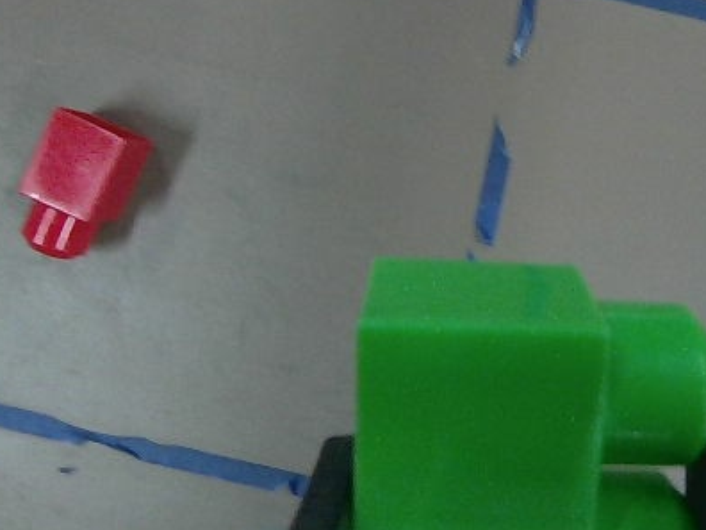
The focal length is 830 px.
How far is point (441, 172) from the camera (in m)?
0.36
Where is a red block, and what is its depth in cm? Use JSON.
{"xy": [90, 159], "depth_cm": 32.5}
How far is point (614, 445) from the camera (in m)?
0.13
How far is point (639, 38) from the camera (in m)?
0.36
